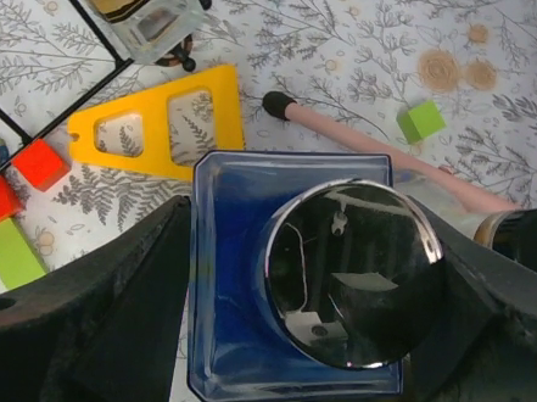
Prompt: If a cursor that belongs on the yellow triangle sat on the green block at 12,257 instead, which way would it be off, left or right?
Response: left

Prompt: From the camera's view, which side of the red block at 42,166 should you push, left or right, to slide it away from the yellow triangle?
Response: right

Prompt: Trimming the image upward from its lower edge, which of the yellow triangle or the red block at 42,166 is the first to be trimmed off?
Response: the red block

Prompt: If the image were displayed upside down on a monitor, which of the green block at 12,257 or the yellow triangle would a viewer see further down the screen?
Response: the yellow triangle

